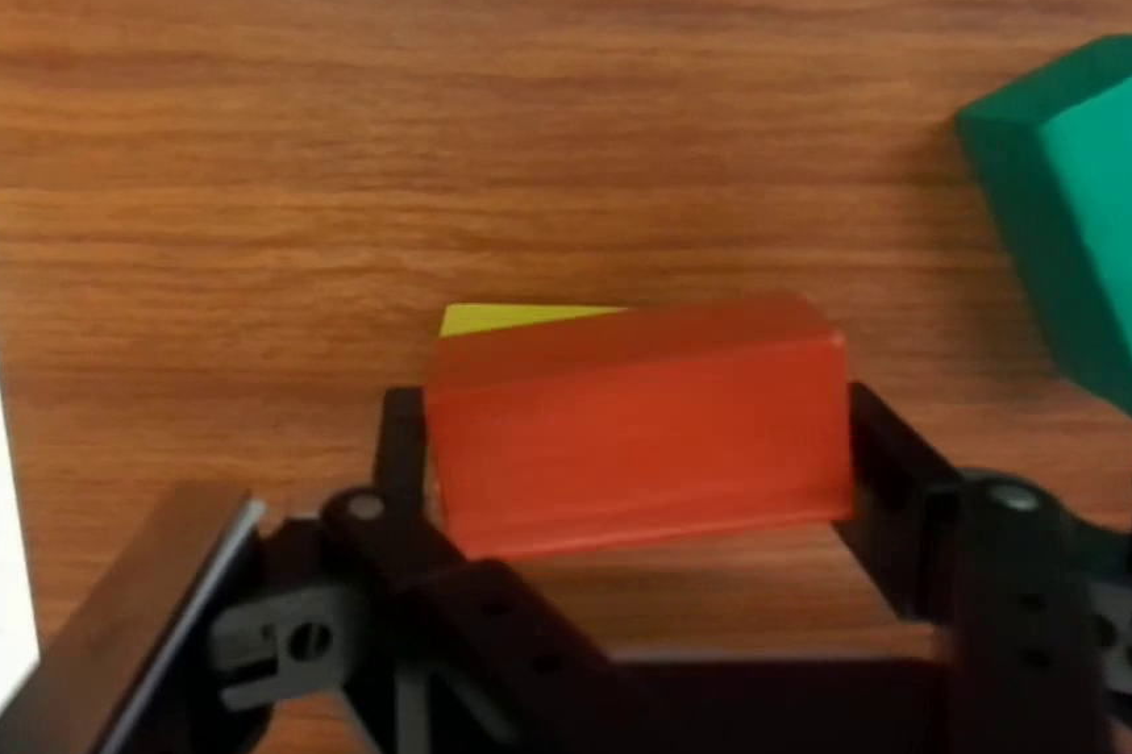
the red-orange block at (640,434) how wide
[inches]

About 1.5 in

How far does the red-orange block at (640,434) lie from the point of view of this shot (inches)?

About 5.5 in

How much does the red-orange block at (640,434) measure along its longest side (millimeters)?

About 62 mm

